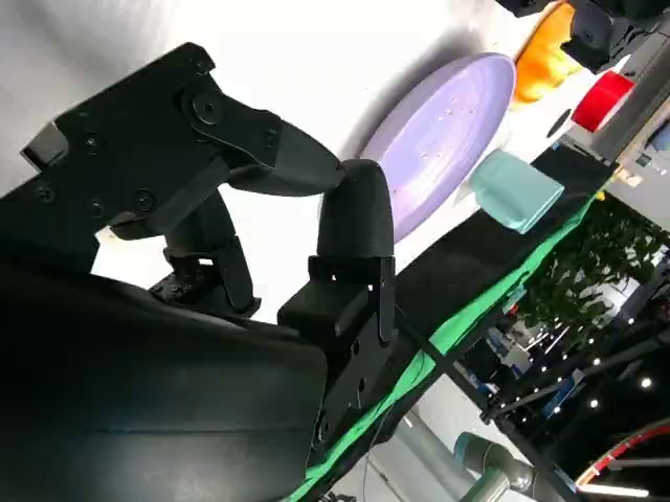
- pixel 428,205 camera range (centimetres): 43.0
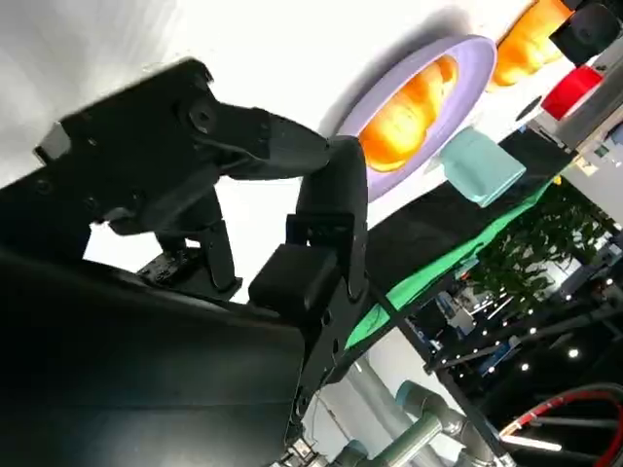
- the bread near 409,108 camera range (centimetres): 27.5
